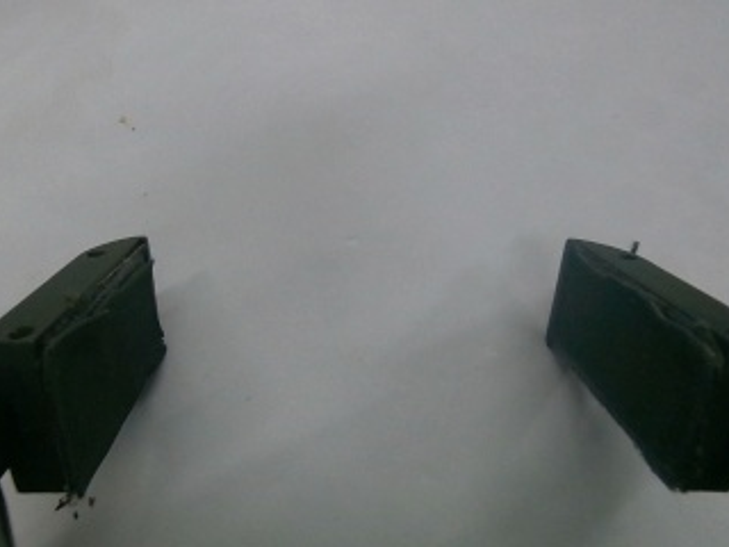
### The point at (272, 76) — depth (cm)? Just the number.
13.0

### is the point at (616, 224) nearer to camera compared to the point at (140, 256)
no

### does the camera sit more than 6 centimeters from the point at (228, 121)
yes

